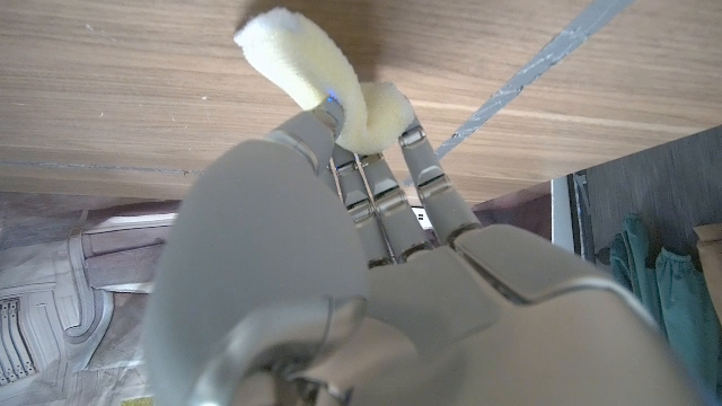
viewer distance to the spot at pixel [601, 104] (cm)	20.4
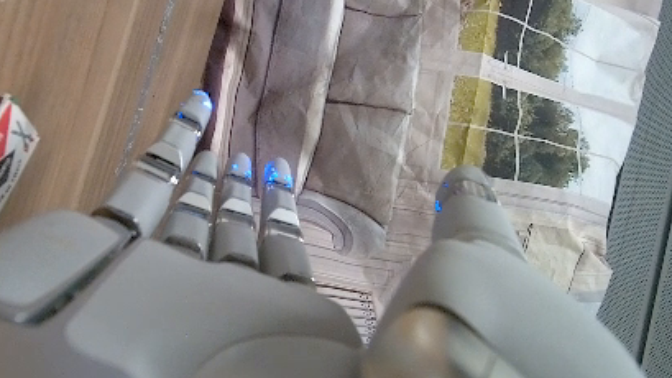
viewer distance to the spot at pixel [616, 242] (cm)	137.2
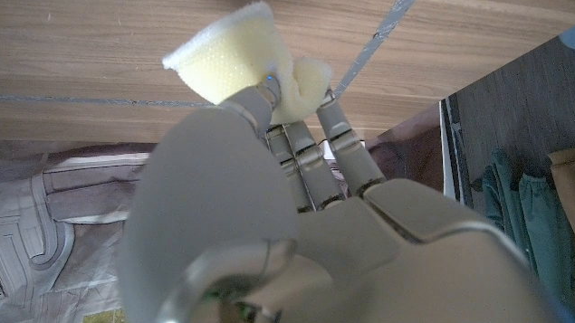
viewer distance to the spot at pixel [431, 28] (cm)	23.8
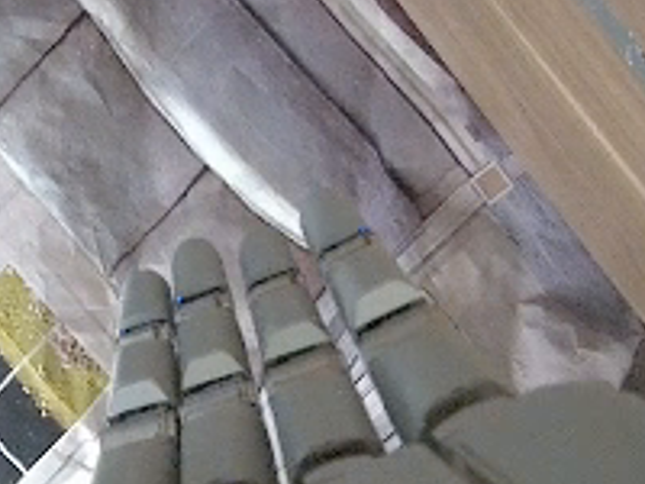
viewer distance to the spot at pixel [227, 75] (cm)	70.4
